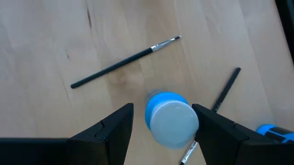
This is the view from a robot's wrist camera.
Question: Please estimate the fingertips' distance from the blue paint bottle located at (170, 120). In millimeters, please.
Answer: 27 millimeters.

